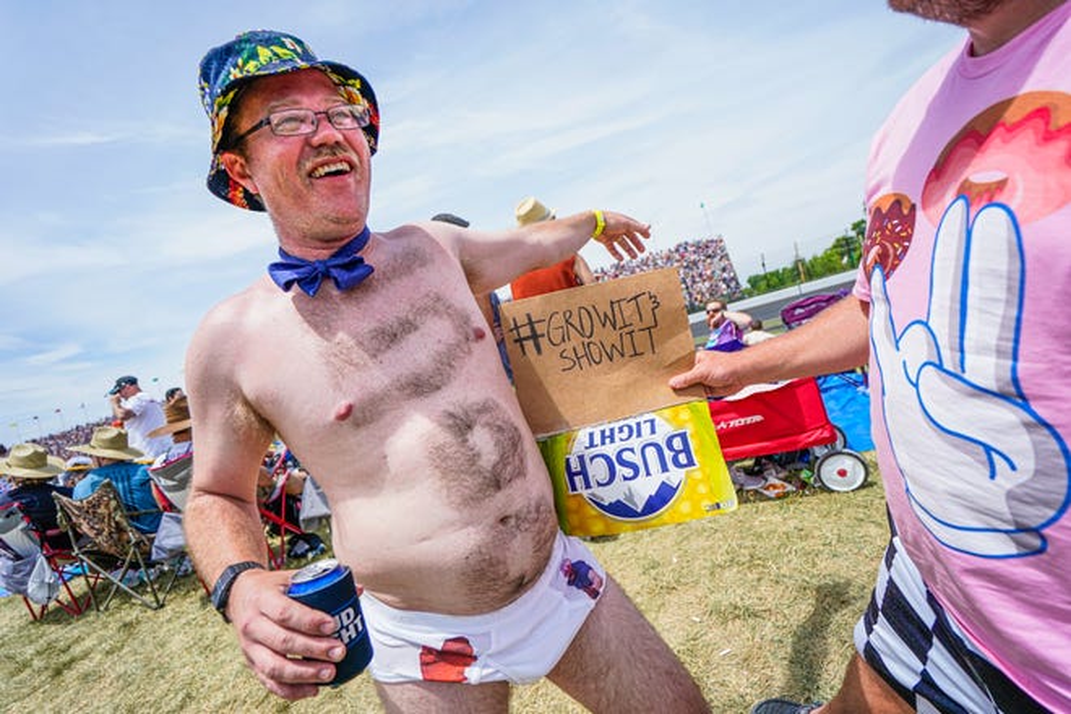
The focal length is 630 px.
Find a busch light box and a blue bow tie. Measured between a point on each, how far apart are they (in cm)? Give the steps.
Busch light box: pixel (615, 404), depth ≈ 92.2 cm
Blue bow tie: pixel (320, 270), depth ≈ 85.4 cm
Gap in the image plane ≈ 44.7 cm
Depth gap = 92.2 - 85.4 = 6.8 cm
Total distance = √(gap in the image plane² + depth gap²) = √(44.7² + 6.8²) = 45.2 cm
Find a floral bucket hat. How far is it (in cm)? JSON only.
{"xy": [266, 64], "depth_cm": 83.0}
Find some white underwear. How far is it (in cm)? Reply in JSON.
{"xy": [490, 633], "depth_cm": 83.8}
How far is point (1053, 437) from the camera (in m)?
0.509
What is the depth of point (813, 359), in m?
0.873
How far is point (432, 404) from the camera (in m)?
0.840
